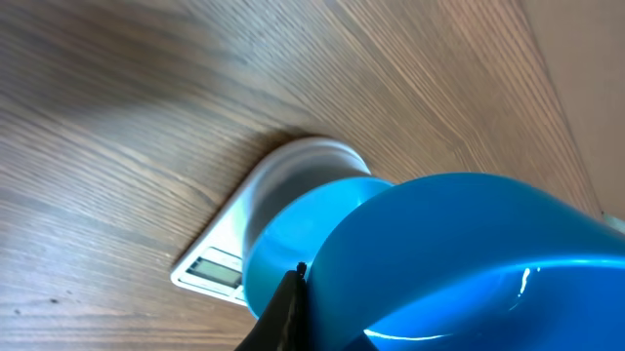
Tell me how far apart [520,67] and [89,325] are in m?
0.59

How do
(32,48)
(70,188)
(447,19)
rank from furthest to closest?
1. (447,19)
2. (70,188)
3. (32,48)

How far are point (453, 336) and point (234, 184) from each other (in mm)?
251

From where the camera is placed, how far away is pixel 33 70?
0.22m

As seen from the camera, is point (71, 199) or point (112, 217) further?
point (112, 217)

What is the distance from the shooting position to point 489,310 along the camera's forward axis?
10.4 cm

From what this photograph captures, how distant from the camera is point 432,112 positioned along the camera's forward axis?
38.7 cm

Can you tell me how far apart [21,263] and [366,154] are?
13.51 inches

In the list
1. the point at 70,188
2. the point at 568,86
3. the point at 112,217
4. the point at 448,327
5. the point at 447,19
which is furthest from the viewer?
the point at 568,86

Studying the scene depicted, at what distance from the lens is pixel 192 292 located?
1.168 feet

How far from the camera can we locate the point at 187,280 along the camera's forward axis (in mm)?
329

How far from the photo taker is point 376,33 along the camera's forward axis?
1.023 feet

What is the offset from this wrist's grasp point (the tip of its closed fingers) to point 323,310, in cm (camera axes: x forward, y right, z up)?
(-2.9, 0.3, 0.5)

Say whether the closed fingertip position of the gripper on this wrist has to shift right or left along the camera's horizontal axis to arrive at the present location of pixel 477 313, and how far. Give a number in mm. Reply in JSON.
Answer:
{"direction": "right", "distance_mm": 55}

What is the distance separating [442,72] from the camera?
36.7 cm

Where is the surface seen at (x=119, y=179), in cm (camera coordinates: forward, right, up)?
(27.2, -16.8, -0.3)

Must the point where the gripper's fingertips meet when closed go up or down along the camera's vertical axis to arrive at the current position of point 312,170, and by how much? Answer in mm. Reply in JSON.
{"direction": "up", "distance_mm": 39}

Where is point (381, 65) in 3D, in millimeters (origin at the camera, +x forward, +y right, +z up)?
(330, 70, 115)

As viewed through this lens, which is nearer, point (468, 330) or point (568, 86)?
point (468, 330)

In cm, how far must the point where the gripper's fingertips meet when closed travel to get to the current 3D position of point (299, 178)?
18.5

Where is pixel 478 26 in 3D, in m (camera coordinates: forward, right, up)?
(0.359, 0.188, 0.171)

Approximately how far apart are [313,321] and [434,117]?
37.1 centimetres

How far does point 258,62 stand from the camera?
0.28 m

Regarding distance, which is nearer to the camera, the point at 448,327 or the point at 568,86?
the point at 448,327

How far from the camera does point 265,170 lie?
0.30 meters

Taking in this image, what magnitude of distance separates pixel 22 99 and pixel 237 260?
0.22 metres

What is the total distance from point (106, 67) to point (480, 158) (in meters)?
0.47
